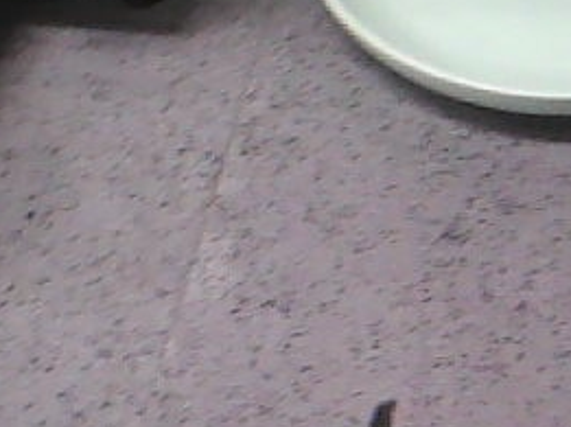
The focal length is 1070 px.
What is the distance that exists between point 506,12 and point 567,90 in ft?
0.16

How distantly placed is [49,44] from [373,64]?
128mm

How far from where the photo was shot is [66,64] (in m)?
0.42

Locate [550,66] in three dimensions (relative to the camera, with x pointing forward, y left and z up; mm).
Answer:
(389, -96, 53)

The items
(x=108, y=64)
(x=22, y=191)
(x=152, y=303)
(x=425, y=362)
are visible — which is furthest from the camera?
(x=108, y=64)

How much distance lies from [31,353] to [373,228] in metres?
0.12

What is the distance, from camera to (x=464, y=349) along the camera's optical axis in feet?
1.07

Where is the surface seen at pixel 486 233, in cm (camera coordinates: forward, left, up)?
(35.3, -6.7, -0.6)

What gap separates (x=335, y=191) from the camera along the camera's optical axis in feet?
1.22

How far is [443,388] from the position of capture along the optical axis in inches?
12.55

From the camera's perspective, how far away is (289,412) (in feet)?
1.05

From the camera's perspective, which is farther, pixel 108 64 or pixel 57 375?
pixel 108 64

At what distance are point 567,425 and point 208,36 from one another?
0.687 feet

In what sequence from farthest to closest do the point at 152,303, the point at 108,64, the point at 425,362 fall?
the point at 108,64
the point at 152,303
the point at 425,362

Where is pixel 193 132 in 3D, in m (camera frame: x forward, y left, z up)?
(0.395, 0.033, 0.029)

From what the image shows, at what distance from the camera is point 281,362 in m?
0.33

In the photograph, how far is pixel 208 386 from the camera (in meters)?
0.33

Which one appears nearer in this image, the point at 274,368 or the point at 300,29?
the point at 274,368

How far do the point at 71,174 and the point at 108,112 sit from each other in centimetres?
3.1

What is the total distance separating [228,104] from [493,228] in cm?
11.2

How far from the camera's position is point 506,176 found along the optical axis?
0.37 metres

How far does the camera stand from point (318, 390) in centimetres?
32.3

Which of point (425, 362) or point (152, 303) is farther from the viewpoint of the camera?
point (152, 303)
